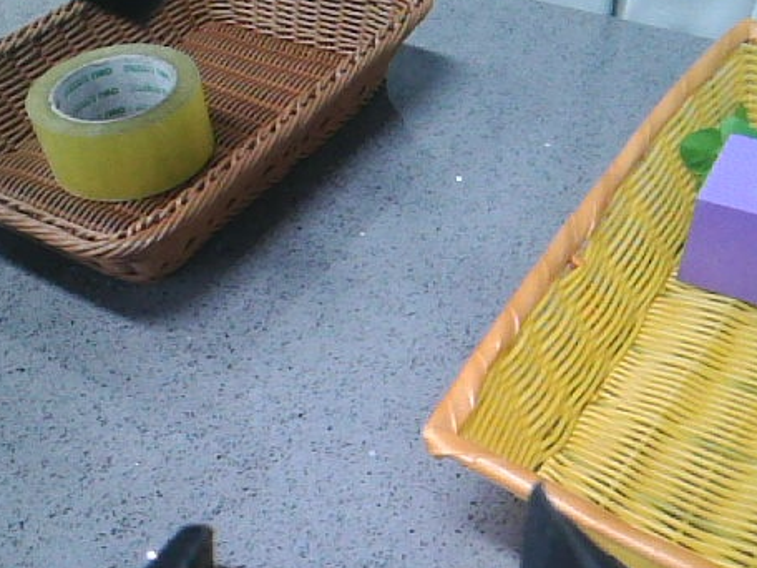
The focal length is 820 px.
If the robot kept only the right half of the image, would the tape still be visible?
no
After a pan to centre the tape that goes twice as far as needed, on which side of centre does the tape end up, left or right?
right
